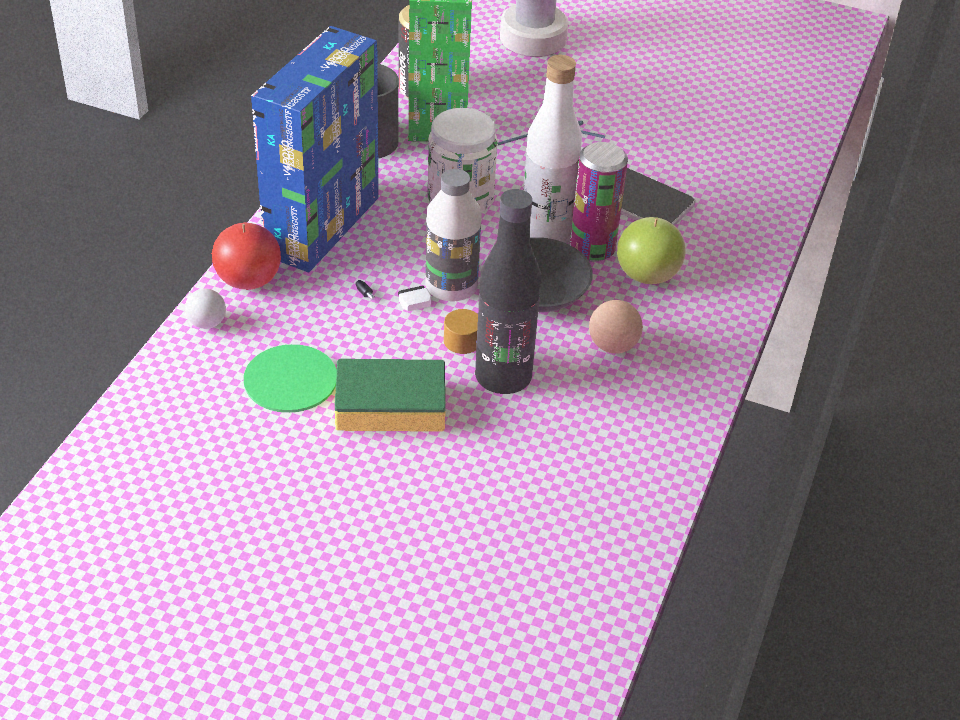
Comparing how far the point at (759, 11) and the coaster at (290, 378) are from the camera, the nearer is the coaster at (290, 378).
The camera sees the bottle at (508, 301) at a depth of 1.4 m.
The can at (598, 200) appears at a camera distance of 1.6 m.
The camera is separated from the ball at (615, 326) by 1.5 m.
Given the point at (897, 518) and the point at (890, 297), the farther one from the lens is the point at (890, 297).
